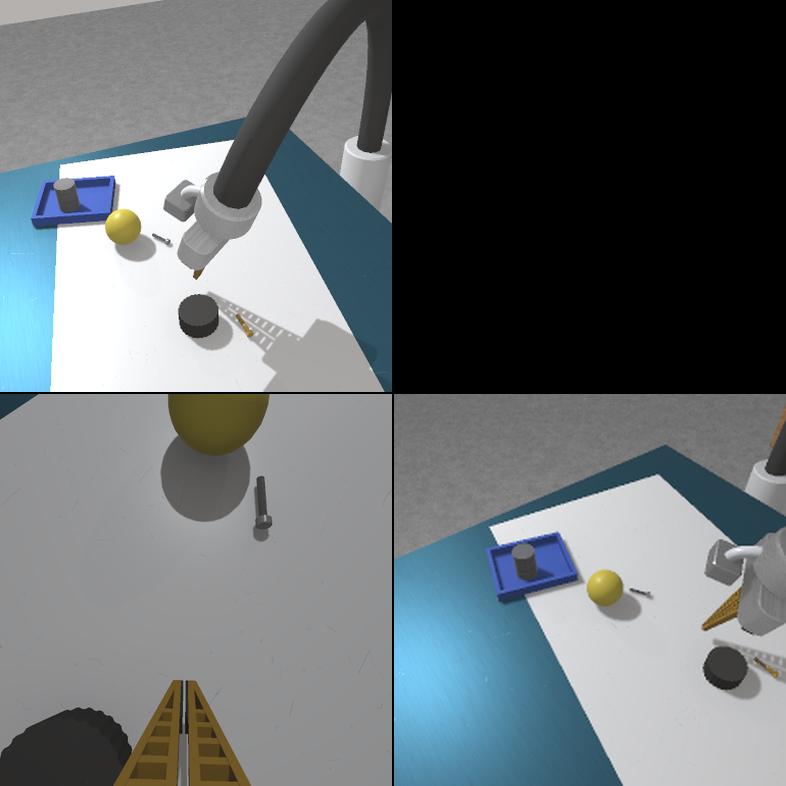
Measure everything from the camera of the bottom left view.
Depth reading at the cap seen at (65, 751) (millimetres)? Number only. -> 103
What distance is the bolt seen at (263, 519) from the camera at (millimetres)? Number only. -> 157
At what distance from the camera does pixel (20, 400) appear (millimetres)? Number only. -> 177
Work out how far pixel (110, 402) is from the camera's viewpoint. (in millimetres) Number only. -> 182
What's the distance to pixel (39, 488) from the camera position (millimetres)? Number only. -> 160
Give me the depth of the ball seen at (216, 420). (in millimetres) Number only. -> 136
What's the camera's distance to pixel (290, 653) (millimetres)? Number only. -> 147
